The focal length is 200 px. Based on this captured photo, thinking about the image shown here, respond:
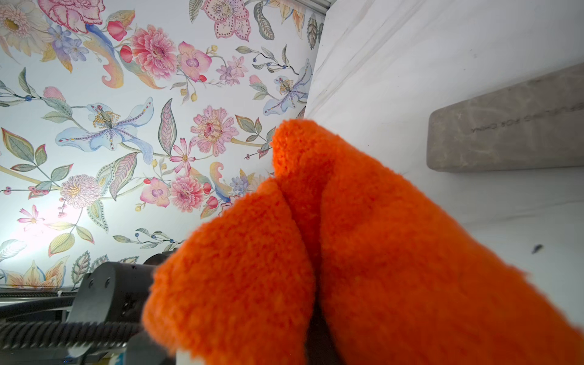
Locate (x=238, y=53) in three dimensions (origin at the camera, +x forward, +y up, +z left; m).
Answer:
(0.675, 0.375, 0.155)

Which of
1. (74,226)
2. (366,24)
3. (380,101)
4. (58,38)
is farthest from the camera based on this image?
(74,226)

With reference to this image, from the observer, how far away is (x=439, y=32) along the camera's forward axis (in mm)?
282

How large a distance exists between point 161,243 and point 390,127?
0.769 m

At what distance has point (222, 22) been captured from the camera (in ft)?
2.112

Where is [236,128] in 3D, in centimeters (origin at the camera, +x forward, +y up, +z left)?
(71.9, 15.2, 17.1)

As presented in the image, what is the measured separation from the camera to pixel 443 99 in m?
0.261

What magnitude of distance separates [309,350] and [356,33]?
570mm

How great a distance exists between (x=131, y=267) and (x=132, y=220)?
62.5 centimetres

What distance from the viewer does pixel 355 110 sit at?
43.3 centimetres

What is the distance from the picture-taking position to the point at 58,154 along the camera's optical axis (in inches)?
22.81

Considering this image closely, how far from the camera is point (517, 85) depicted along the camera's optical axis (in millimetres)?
173

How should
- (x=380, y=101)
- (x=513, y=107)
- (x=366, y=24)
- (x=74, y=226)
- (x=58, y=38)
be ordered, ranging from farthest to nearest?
(x=74, y=226), (x=58, y=38), (x=366, y=24), (x=380, y=101), (x=513, y=107)

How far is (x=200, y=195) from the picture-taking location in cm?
72.3

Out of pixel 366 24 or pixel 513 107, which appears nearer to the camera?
pixel 513 107

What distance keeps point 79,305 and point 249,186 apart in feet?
2.000

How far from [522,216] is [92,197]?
0.916 m

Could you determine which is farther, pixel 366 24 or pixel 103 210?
pixel 103 210

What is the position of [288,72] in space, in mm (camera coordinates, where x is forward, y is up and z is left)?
(738, 345, -10)

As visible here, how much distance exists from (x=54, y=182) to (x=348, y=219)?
2.825 feet

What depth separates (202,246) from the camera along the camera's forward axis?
0.187ft

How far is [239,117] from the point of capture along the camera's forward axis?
0.714 meters

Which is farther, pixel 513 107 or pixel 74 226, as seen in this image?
pixel 74 226
